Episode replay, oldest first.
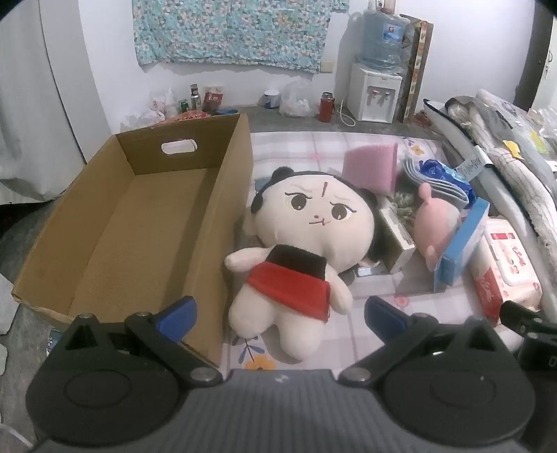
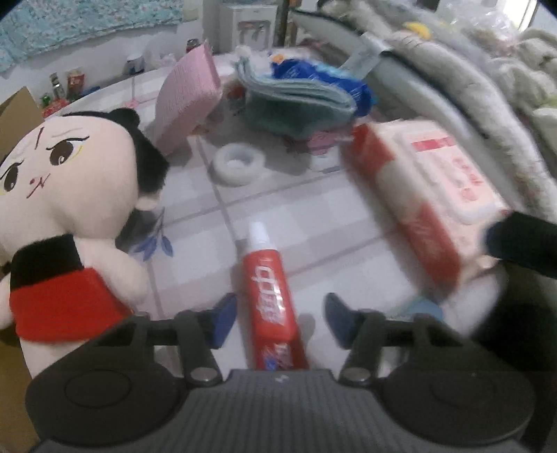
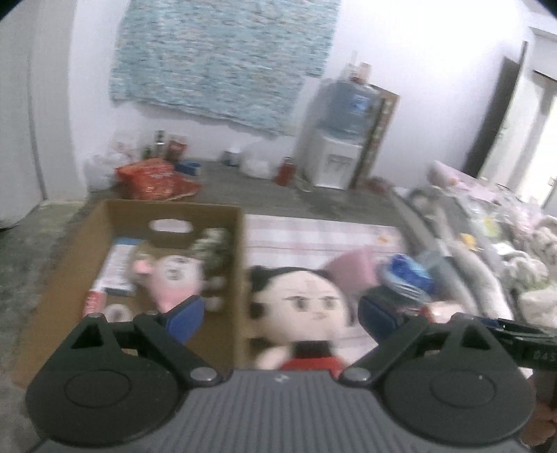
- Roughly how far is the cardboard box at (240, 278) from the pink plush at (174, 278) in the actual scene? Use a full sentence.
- The cardboard box at (240, 278) and the pink plush at (174, 278) are 11.1 cm apart.
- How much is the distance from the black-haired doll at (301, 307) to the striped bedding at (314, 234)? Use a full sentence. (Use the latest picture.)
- The black-haired doll at (301, 307) and the striped bedding at (314, 234) are 31.3 cm apart.
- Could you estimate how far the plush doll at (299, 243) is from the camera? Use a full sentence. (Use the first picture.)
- In camera coordinates, the plush doll at (299, 243) has a depth of 27.4 cm.
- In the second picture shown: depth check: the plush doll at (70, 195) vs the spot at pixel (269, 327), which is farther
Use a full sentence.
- Comparing the plush doll at (70, 195) with the spot at pixel (269, 327), the object at greater depth is the spot at pixel (269, 327).
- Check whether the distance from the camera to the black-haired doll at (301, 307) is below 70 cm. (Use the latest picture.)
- yes
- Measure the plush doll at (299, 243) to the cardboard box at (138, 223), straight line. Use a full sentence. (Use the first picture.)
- The plush doll at (299, 243) and the cardboard box at (138, 223) are 31.7 cm apart.
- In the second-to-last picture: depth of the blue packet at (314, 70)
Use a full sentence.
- From the lens, the blue packet at (314, 70) is about 26.3 cm away.
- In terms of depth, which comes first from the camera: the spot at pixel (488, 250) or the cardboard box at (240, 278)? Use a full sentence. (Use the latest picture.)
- Between the spot at pixel (488, 250) and the cardboard box at (240, 278), the one closer to the camera is the cardboard box at (240, 278).
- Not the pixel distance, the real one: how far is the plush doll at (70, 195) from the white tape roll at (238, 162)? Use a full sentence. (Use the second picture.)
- The direct distance between the plush doll at (70, 195) and the white tape roll at (238, 162) works out to 17.0 cm.
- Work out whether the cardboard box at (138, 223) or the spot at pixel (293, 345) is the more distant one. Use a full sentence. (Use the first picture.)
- From the camera's viewpoint, the farther of the cardboard box at (138, 223) and the spot at pixel (293, 345) is the cardboard box at (138, 223).
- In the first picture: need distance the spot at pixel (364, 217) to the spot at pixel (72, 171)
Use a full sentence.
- Going straight from the spot at pixel (364, 217) to the spot at pixel (72, 171) covers 166.3 cm.
